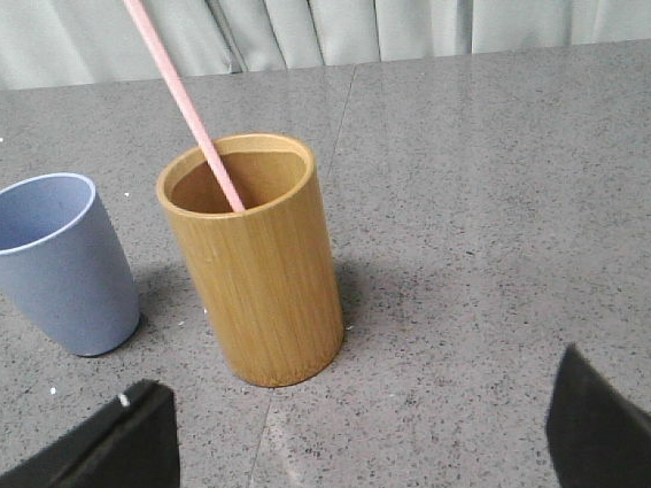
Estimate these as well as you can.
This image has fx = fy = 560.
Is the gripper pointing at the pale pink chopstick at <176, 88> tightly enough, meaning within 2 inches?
no
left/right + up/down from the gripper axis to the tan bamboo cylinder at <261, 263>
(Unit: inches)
The in-plane displacement from the gripper axis to the tan bamboo cylinder at <261, 263> amounts to 1.9 inches to the left and 1.1 inches down.
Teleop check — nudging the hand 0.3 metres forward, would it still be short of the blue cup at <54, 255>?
no
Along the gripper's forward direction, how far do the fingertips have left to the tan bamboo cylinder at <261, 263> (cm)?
About 16.5 centimetres along the axis.
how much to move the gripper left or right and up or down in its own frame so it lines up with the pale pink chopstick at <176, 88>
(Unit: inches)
In the end effector's frame, pointing the fingers straight at the pale pink chopstick at <176, 88> calls for a shift of 3.7 inches to the left and 2.0 inches up.
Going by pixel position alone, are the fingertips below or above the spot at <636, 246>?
The fingertips appear below the spot at <636, 246> in the picture.
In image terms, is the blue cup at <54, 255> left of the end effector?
yes
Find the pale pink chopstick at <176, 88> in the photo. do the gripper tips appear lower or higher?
The gripper tips are lower in the photo.
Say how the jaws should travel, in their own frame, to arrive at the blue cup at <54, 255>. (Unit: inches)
Using the gripper's own axes, the move from the fingertips to the blue cup at <54, 255> is 6.6 inches to the left, 1.5 inches down and 7.9 inches forward.
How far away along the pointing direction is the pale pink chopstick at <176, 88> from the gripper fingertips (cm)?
21.5 centimetres more.
